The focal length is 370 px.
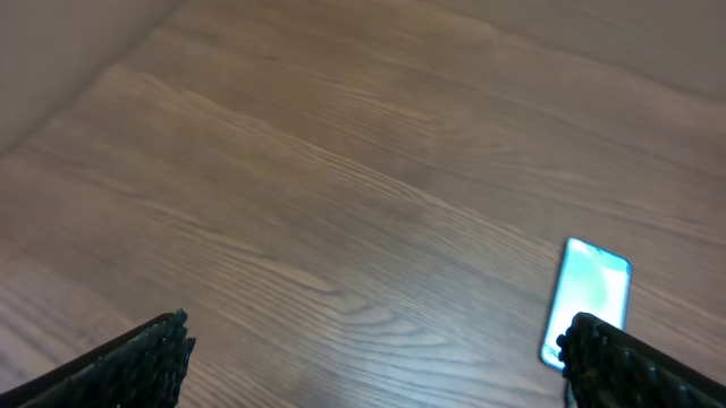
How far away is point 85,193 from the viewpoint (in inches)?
17.72

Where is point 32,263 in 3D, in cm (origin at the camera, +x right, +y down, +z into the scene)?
(-36.9, 6.5, 40.6)

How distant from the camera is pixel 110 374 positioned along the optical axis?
66mm

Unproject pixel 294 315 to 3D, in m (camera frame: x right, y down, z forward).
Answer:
(-0.075, 0.119, 0.396)

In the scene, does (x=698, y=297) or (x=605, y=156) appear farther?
(x=605, y=156)

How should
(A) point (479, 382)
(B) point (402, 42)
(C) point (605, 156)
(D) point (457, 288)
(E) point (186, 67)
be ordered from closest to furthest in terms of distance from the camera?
(A) point (479, 382) → (D) point (457, 288) → (C) point (605, 156) → (E) point (186, 67) → (B) point (402, 42)

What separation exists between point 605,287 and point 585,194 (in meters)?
0.129

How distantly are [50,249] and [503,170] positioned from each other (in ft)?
1.838

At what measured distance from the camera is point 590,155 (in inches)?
20.44

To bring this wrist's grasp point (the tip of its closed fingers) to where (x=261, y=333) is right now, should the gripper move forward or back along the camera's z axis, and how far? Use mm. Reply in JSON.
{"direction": "forward", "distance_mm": 291}

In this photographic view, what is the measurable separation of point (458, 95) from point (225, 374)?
0.481m

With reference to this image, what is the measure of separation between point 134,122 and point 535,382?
0.591 metres

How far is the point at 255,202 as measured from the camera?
1.500 feet

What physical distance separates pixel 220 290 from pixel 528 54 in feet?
1.938

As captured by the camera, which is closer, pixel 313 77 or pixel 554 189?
pixel 554 189

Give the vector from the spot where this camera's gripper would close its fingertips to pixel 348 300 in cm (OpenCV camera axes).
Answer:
(-1.6, 7.2, 31.2)

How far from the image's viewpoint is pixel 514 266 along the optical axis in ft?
1.427

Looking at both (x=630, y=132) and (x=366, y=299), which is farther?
(x=630, y=132)

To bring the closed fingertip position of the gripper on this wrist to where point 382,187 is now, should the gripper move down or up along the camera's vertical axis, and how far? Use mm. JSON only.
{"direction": "up", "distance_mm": 56}

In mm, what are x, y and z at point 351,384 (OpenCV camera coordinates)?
(-13, 181, 369)

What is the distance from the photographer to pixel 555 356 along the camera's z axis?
38.8cm

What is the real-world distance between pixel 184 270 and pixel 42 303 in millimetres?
145

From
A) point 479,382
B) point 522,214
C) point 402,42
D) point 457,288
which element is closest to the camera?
point 479,382

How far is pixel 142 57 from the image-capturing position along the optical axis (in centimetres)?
56.5

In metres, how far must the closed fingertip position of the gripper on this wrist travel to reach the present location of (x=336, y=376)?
0.311

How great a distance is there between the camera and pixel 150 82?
0.542 m

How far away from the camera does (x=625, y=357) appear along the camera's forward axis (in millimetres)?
73
